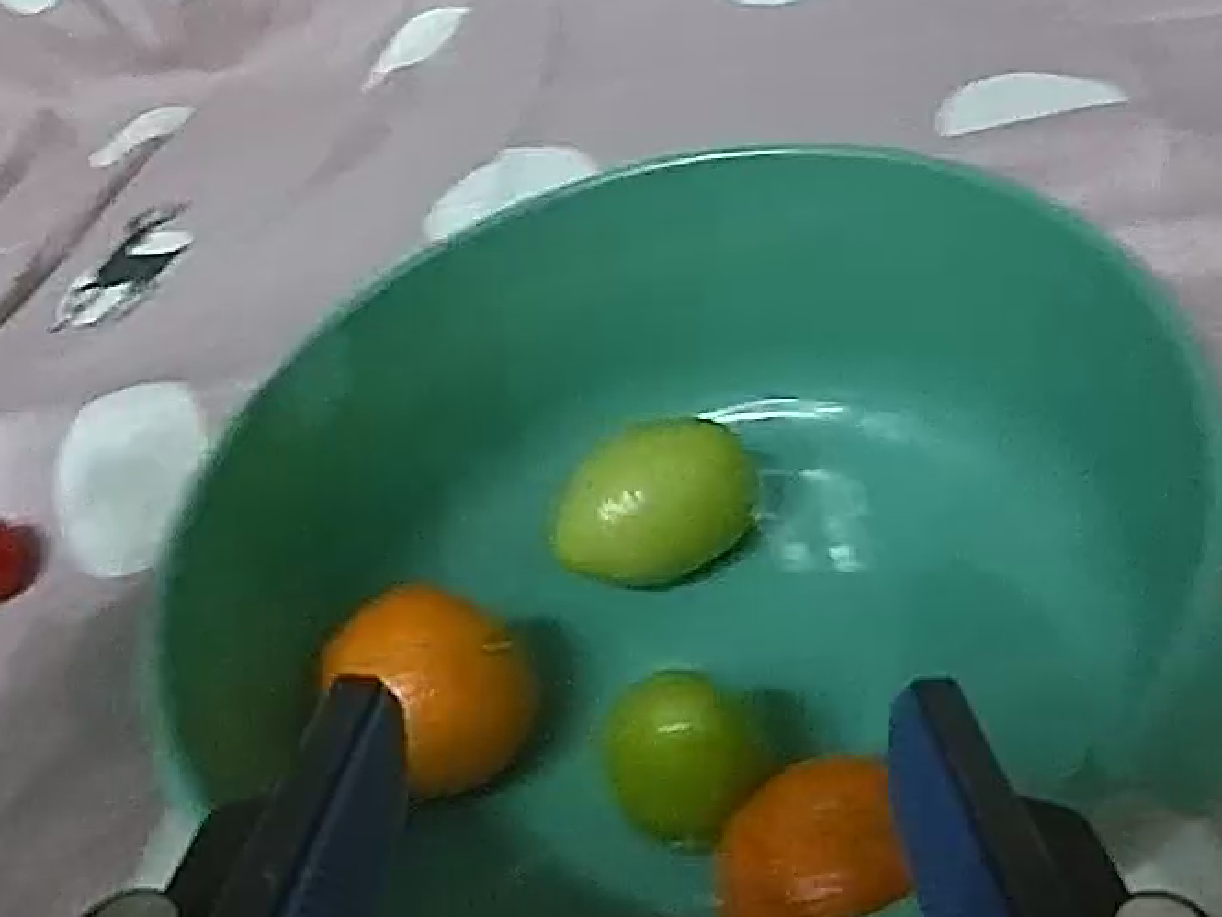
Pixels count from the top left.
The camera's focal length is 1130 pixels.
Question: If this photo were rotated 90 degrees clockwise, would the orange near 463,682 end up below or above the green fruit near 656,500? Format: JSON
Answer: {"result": "above"}

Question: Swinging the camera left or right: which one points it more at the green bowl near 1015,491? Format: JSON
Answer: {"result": "right"}

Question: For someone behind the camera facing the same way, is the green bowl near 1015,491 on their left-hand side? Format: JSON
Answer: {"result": "no"}

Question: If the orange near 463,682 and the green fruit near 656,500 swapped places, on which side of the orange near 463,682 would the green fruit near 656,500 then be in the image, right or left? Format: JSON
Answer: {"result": "left"}

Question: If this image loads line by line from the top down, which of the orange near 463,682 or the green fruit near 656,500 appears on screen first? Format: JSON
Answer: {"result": "the green fruit"}

